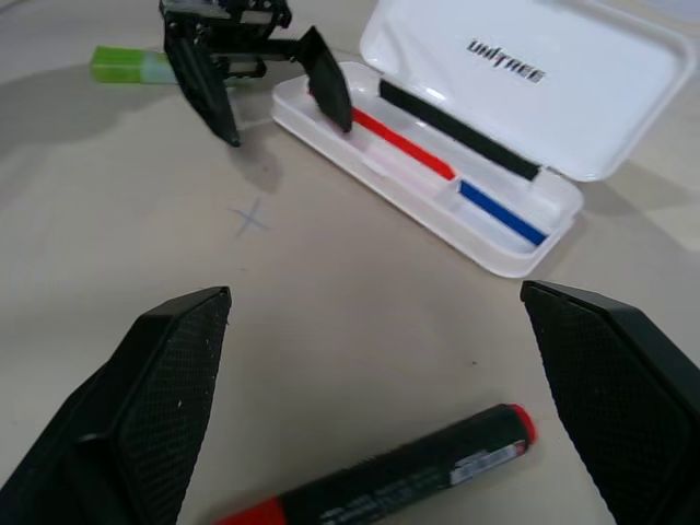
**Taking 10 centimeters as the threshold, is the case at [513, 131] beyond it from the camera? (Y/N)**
Y

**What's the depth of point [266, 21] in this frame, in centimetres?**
Roughly 25.6 centimeters

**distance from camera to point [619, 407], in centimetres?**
Roughly 6.7 centimeters

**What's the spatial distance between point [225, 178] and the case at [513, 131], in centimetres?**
Roughly 17.8 centimeters

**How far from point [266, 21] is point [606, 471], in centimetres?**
Roughly 27.3 centimeters

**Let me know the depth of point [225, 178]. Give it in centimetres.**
Roughly 25.1 centimeters

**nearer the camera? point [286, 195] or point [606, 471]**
Point [606, 471]

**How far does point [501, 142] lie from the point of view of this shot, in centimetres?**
Roughly 27.3 centimeters

